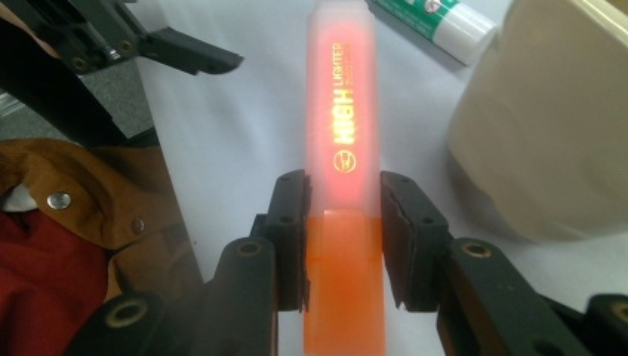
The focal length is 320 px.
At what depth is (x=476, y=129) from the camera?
138 mm

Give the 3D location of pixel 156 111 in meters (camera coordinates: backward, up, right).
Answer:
(-0.216, 0.045, -0.105)

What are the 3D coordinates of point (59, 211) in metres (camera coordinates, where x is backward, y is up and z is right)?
(-0.251, -0.026, -0.199)

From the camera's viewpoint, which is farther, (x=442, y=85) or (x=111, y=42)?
(x=442, y=85)

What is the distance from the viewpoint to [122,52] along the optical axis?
5.46 inches

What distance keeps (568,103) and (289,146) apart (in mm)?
135

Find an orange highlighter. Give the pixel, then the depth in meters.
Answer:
(342, 134), 0.087 meters

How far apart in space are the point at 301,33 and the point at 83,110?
350 millimetres

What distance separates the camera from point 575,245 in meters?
0.156

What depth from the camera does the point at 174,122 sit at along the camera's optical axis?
21.2 centimetres

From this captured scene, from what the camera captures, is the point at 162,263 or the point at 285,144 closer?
the point at 285,144

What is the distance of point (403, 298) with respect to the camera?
0.077 m

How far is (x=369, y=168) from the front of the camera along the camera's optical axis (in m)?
0.086

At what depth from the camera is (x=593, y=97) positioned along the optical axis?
84 millimetres

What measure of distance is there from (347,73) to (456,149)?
0.095 meters

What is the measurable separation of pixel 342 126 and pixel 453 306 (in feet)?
0.165

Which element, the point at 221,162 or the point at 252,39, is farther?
the point at 252,39

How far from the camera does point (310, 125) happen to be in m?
0.092
